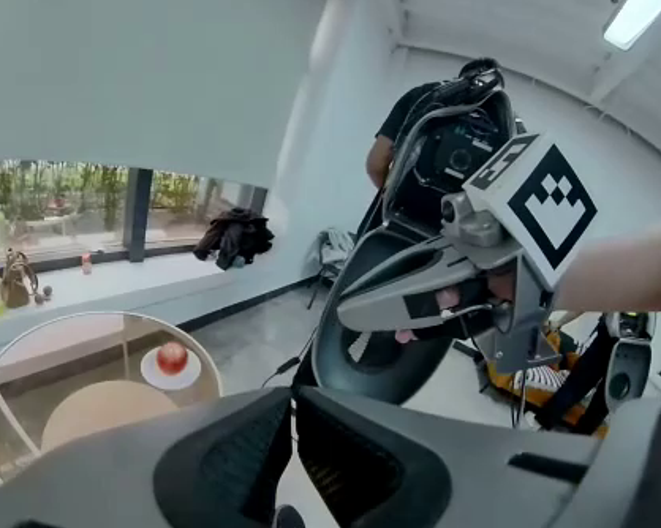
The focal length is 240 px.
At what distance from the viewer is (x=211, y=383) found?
0.547 meters

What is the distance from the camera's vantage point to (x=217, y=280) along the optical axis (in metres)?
1.366

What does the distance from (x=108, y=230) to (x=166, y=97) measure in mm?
765

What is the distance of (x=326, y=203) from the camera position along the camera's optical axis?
2284mm

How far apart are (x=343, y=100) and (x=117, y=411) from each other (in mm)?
2294

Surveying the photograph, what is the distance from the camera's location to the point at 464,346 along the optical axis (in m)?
2.479

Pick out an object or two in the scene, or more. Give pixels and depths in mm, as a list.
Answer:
- plate (169, 381): 482 mm

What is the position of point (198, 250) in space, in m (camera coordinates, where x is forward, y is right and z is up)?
(1.410, -0.858, 0.094)

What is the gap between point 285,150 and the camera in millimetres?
1740

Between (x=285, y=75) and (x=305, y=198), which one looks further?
(x=305, y=198)

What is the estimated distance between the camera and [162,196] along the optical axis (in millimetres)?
1197

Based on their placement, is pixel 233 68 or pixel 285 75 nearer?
pixel 233 68

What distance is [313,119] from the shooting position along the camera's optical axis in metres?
1.615

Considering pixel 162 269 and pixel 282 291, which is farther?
pixel 282 291

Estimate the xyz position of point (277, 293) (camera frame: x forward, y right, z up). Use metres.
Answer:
(2.194, -0.496, -0.277)

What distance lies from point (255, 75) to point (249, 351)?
1.743m

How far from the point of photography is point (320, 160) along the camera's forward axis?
185.4 centimetres

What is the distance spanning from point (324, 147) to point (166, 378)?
187.9 centimetres
